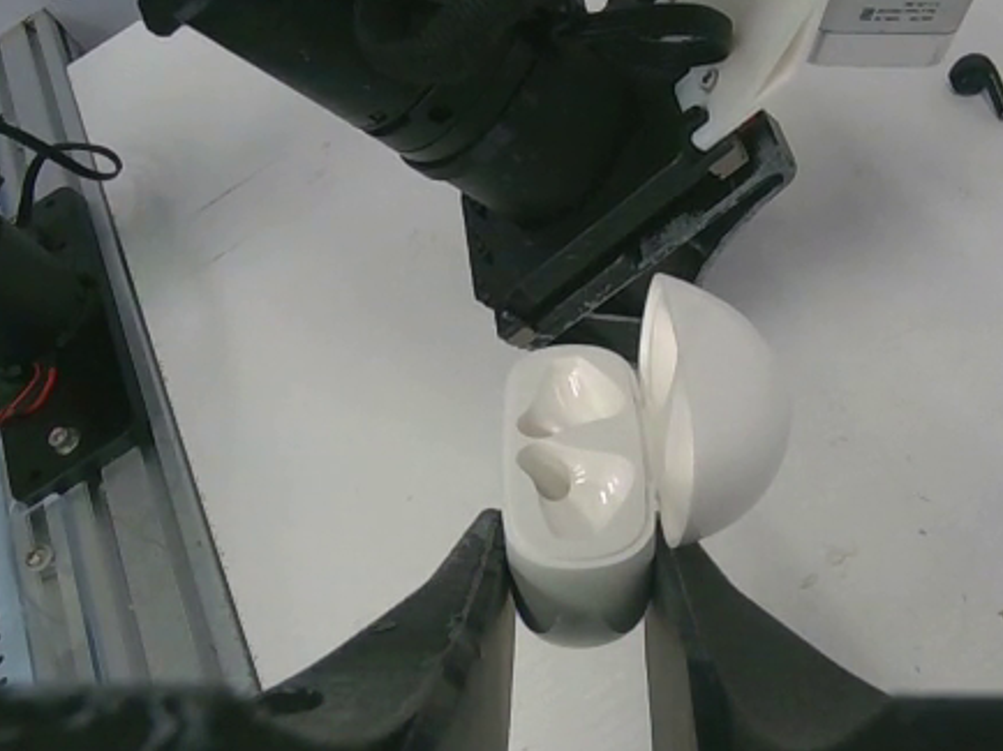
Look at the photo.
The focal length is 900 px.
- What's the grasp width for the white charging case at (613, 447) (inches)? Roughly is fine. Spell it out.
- Two inches.
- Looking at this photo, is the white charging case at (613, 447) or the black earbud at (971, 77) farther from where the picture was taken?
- The black earbud.
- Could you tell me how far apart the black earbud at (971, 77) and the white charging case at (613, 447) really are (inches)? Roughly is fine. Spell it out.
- Twelve inches.
